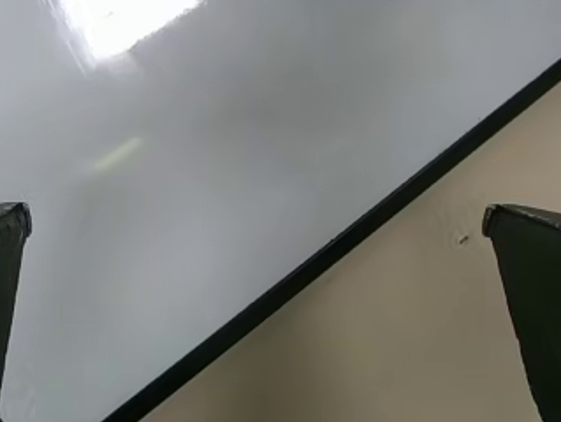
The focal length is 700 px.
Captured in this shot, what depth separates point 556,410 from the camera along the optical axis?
9.2 cm

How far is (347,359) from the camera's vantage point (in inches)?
5.30

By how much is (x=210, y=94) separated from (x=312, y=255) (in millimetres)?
37

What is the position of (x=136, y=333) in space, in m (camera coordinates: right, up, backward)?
(-0.026, -0.022, -0.122)

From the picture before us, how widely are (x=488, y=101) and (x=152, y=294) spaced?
0.082 metres

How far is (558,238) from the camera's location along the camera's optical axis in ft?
0.298

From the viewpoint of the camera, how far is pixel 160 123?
0.128 meters

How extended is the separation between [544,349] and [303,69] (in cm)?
6.9

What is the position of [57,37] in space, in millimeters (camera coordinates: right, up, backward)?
(-41, 32, -123)

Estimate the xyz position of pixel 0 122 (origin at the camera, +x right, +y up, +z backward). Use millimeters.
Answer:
(-50, 16, -119)

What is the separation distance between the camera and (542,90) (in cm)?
15.7

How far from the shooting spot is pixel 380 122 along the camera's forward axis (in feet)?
0.467

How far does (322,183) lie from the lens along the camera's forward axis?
0.137 metres

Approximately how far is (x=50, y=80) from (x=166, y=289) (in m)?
0.044

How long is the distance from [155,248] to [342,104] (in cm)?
4.7

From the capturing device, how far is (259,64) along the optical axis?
0.135 meters

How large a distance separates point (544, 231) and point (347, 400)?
0.056 m

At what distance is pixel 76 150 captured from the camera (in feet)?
0.403
